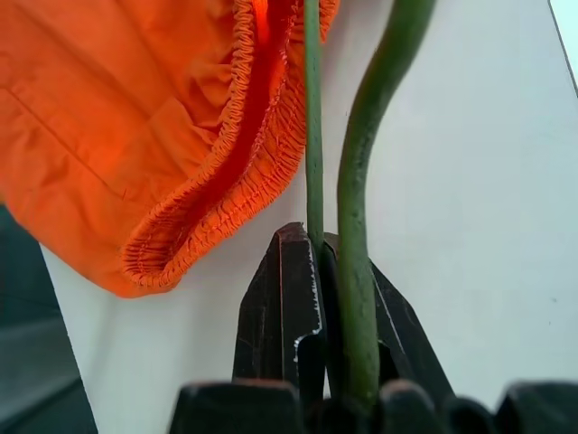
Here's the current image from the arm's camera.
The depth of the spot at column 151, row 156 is 19 centimeters.
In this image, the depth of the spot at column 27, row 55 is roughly 20 centimeters.
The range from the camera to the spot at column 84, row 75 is 20 centimeters.
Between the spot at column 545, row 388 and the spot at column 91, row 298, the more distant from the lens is the spot at column 91, row 298.
